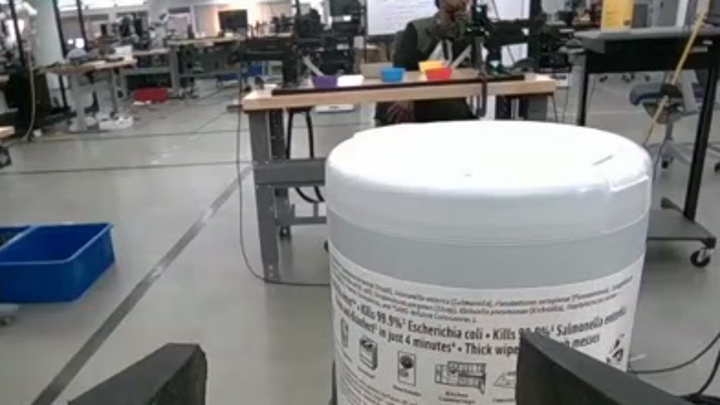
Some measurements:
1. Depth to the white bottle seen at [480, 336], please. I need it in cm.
~17.4 centimetres
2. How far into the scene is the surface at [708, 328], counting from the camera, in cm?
~201.8 centimetres
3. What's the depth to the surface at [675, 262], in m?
~2.521 metres
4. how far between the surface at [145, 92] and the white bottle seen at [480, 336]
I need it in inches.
~238.5 inches
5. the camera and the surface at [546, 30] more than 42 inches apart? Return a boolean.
true
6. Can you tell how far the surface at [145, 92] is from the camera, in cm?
~572.8 centimetres
